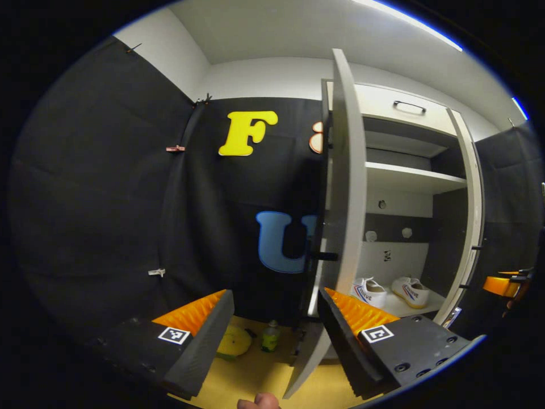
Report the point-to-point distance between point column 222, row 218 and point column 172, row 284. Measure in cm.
49.0
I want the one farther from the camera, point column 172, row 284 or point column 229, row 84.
point column 229, row 84
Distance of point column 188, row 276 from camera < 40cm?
no
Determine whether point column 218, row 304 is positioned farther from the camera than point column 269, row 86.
no
